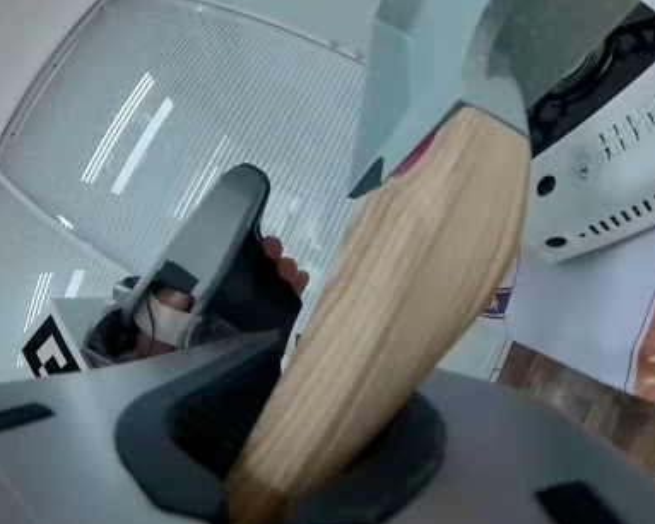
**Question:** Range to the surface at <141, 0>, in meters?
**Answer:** 0.634 m

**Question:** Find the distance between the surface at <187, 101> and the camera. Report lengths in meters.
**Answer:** 0.729 m

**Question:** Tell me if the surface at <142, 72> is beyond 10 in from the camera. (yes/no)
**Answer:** Yes

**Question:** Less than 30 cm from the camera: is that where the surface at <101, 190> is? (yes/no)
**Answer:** No

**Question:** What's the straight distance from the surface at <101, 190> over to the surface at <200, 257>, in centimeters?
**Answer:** 95.6 cm

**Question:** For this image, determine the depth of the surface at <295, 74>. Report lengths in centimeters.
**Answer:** 78.9 cm

